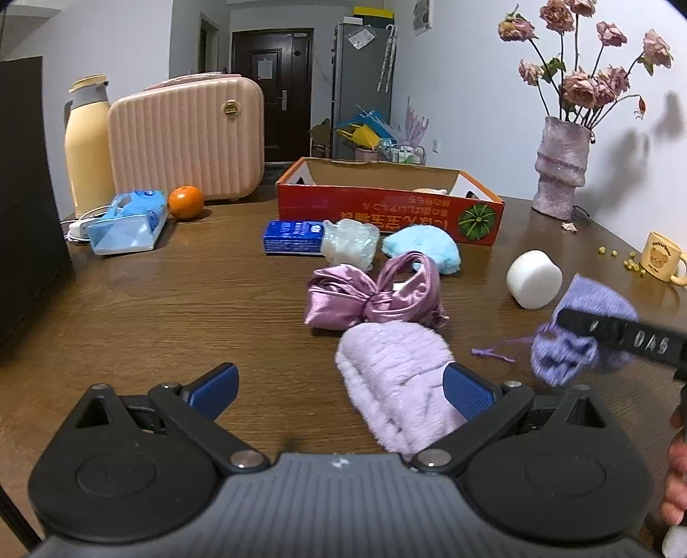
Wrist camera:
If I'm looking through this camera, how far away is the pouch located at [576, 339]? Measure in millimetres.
157

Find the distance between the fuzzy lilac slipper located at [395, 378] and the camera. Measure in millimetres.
170

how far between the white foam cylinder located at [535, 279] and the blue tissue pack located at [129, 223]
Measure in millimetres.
492

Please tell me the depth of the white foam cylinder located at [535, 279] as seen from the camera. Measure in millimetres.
284

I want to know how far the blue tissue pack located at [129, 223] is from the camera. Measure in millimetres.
358

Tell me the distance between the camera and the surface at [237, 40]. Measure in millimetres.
3334

